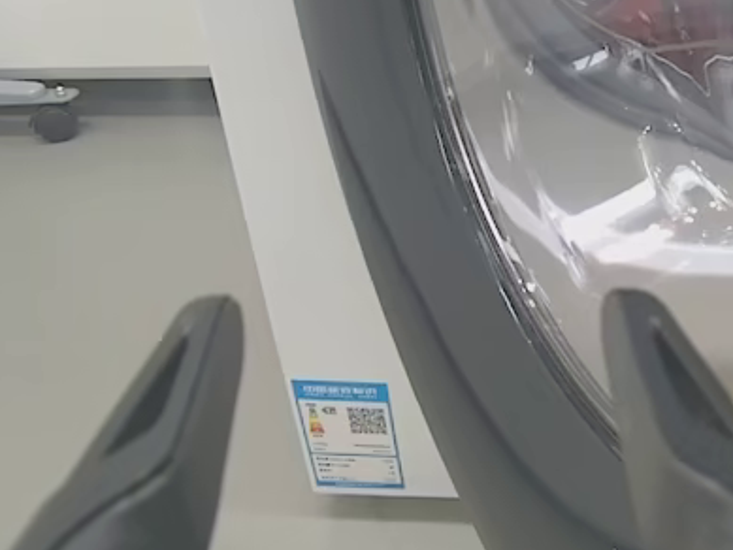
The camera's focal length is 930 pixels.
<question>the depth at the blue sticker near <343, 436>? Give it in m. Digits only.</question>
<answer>0.612</answer>
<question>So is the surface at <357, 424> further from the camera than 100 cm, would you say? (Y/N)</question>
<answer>N</answer>
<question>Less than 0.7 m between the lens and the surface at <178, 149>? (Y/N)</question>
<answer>N</answer>
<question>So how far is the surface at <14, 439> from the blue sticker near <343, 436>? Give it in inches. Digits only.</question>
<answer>11.7</answer>
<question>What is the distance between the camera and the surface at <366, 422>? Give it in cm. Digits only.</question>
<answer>59.9</answer>
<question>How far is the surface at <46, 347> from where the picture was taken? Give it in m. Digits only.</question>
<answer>0.840</answer>
